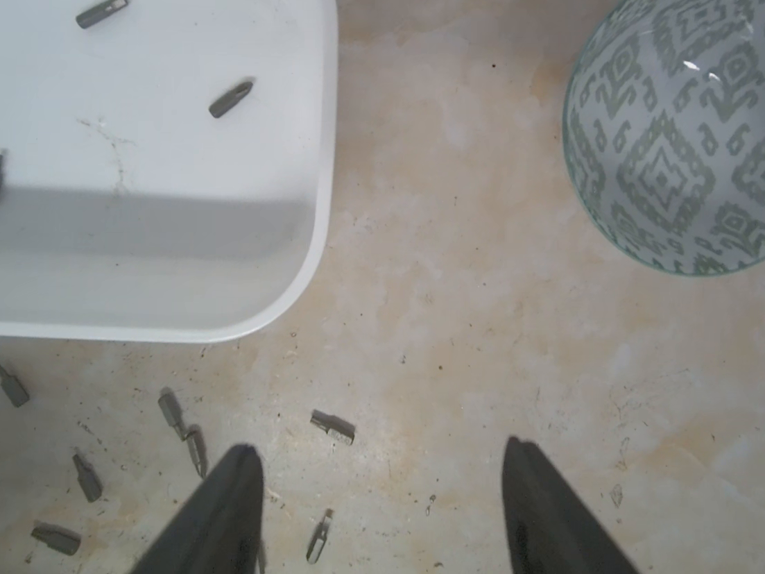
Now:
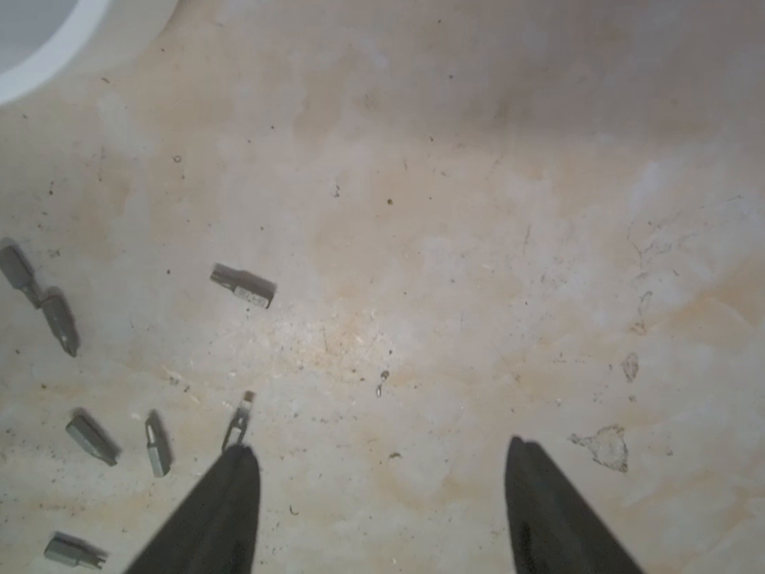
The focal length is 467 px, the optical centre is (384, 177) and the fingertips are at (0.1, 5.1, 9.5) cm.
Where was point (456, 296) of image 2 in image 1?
[487, 438]
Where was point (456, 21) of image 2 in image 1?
[488, 249]
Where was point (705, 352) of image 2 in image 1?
[672, 485]
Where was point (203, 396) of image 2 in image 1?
[294, 512]
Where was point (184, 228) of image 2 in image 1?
[293, 383]
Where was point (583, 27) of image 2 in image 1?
[573, 254]
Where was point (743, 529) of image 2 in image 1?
out of view
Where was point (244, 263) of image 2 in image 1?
[334, 410]
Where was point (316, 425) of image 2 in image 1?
[379, 537]
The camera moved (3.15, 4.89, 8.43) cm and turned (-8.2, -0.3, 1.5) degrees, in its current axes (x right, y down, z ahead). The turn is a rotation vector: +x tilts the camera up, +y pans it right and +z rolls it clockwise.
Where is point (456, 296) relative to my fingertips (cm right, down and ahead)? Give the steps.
Same point in image 1: (487, 438)
Lens distortion: small, but non-square pixels can throw off triangulation
Estimated depth: about 18.5 cm
Right of the camera: about 2.8 cm
Down from the camera: about 4.4 cm
Offset = (right, down, depth) - fingertips = (2.8, 4.4, 18.5) - (0.1, 5.1, 9.5) = (2.7, -0.7, 9.0) cm
Is that point where the fingertips would close? no
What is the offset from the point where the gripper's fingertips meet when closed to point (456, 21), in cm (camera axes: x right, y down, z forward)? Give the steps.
Same point in image 1: (488, 249)
Lens distortion: small, but non-square pixels can throw off triangulation
Estimated depth: about 16.4 cm
Right of the camera: about 2.5 cm
Down from the camera: about -5.1 cm
Offset = (right, down, depth) - fingertips = (2.5, -5.1, 16.4) - (0.1, 5.1, 9.5) = (2.4, -10.2, 6.9) cm
Is that point where the fingertips would close? no
